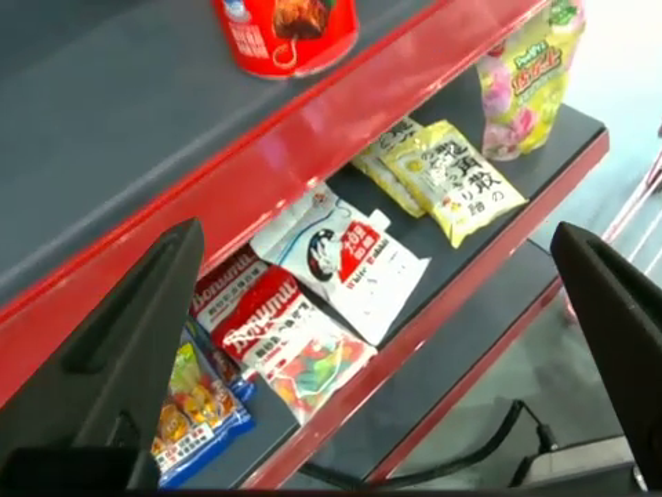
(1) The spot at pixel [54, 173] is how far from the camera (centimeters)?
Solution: 20.8 cm
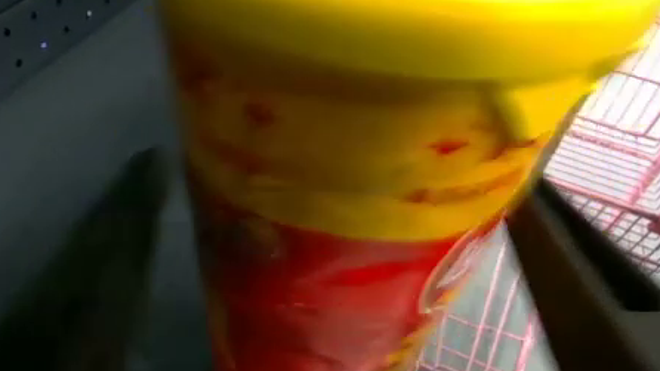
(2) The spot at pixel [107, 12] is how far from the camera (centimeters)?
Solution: 40.0 cm
